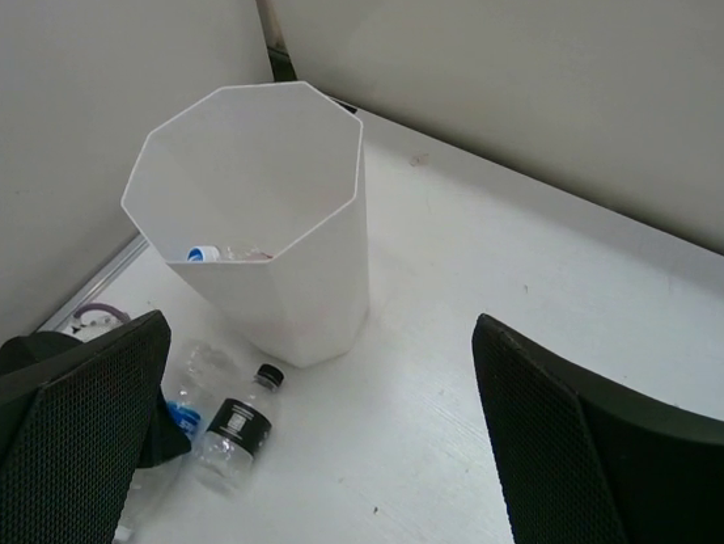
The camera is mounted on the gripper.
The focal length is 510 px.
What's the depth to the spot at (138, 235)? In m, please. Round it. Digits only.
0.85
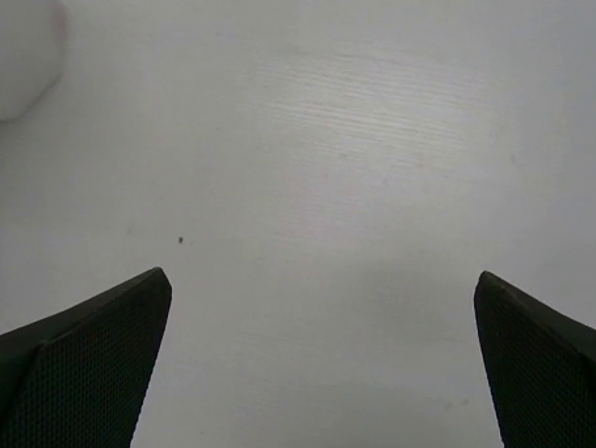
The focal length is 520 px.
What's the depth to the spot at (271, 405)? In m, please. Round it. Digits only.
0.45
